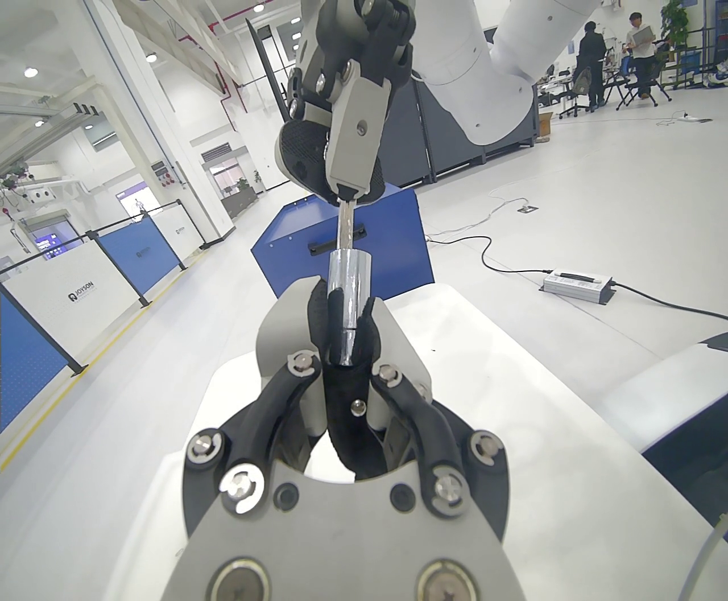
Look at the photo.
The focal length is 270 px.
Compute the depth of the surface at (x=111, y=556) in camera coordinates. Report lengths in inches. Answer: 36
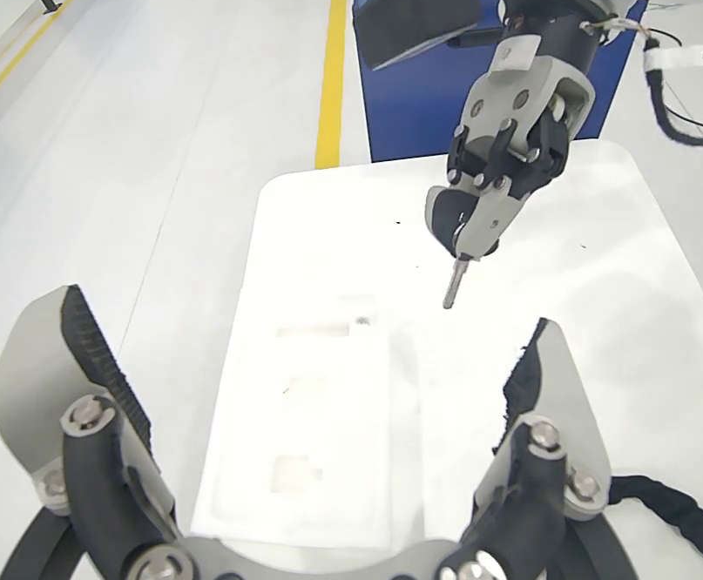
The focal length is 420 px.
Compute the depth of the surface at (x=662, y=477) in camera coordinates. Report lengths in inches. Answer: 16
